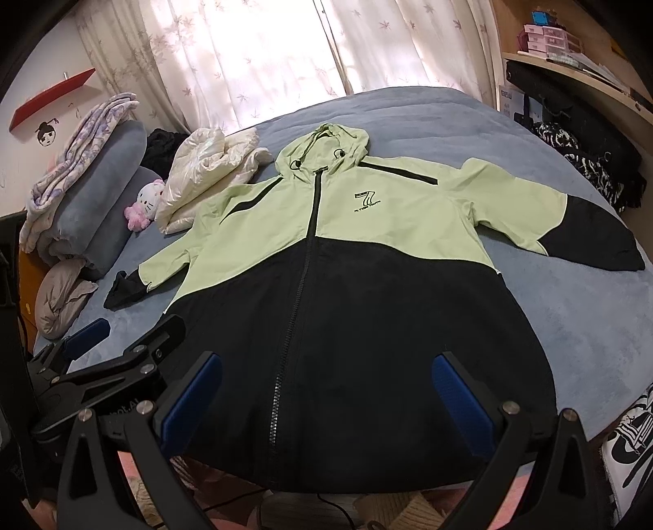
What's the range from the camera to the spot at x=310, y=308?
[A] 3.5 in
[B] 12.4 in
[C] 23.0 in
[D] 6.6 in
B

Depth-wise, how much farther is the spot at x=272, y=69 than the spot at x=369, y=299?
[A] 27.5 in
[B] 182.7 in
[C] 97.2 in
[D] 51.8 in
A

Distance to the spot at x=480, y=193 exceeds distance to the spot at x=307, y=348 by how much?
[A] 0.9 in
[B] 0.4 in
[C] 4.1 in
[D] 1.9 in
C

